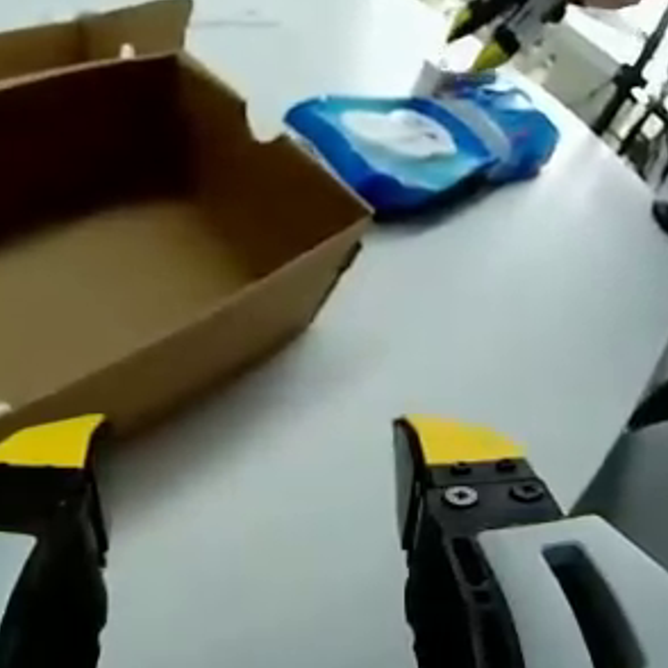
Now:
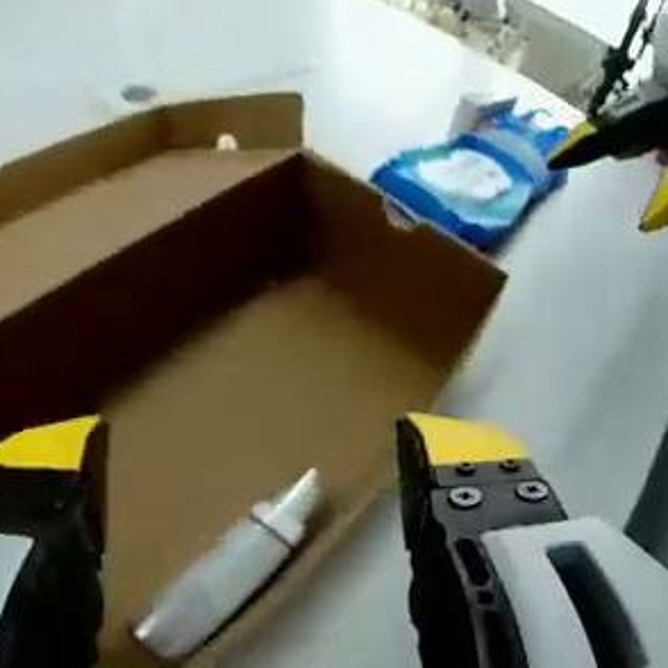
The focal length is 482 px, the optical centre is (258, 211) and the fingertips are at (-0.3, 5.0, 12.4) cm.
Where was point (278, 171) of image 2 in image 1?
[144, 67]
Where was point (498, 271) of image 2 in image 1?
[358, 202]
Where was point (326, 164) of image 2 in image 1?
[198, 68]
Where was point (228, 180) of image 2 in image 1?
[86, 65]
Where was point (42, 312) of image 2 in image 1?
out of view
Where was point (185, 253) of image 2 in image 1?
[39, 132]
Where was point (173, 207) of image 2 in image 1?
[19, 82]
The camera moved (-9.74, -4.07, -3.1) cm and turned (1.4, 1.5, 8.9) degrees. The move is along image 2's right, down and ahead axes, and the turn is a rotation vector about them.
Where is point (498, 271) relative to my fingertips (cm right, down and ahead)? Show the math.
Match in image 1: (358, 202)
Lens distortion: too large to triangulate
Depth ≈ 24.6 cm
Right of the camera ≈ 13.6 cm
Down from the camera ≈ 3.4 cm
From the fingertips = (right, down, depth) - fingertips = (13.6, 3.4, 24.6) - (-0.3, 5.0, 12.4) = (13.9, -1.6, 12.2) cm
Would closing now pinch that exact spot? no
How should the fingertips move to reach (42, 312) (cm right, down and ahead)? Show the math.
Match in image 1: out of view, so can't triangulate
Depth ≈ 19.8 cm
Right of the camera ≈ -9.7 cm
Down from the camera ≈ 4.5 cm
From the fingertips = (right, down, depth) - fingertips = (-9.7, 4.5, 19.8) - (-0.3, 5.0, 12.4) = (-9.4, -0.5, 7.4) cm
Would closing now pinch that exact spot? no
